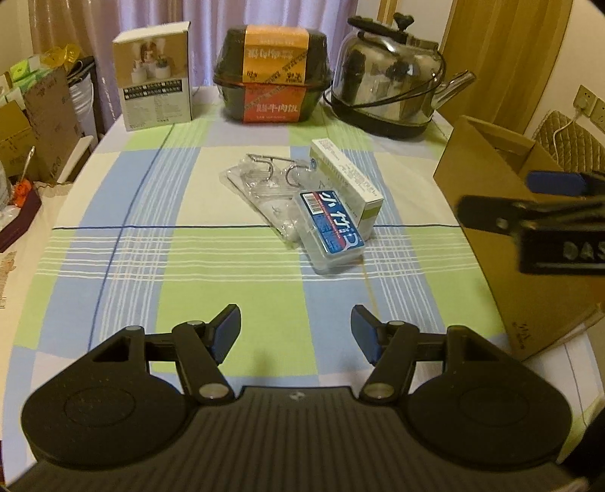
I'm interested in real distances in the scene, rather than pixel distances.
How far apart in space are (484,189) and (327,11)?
129.2 cm

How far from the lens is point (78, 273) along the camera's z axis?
0.249 meters

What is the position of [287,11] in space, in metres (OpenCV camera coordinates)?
(-0.046, -1.119, 1.034)

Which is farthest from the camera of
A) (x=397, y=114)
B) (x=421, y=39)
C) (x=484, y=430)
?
(x=397, y=114)

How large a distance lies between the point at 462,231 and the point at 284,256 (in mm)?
266

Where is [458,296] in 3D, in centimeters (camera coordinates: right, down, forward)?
(19.1, 6.5, 29.0)

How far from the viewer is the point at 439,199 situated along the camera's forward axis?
402 mm

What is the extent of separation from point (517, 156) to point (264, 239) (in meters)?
0.478

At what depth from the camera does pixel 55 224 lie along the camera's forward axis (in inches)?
11.22

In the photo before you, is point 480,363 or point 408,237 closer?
point 480,363

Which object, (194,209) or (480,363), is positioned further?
(194,209)

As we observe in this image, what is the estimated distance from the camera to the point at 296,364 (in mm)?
228

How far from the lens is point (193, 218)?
1.059 ft

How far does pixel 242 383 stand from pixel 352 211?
0.657 feet

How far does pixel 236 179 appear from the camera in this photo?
0.355 meters

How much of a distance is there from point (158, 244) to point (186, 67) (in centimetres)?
30.8

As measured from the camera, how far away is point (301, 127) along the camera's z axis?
484 mm

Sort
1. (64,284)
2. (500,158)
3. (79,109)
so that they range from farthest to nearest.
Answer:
1. (79,109)
2. (500,158)
3. (64,284)

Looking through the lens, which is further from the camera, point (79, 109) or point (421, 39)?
point (79, 109)

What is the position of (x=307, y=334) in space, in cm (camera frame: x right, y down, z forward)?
(0.9, 8.5, 24.8)

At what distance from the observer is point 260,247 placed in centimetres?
30.8

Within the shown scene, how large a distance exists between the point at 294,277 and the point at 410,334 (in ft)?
0.666

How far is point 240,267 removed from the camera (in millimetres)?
288
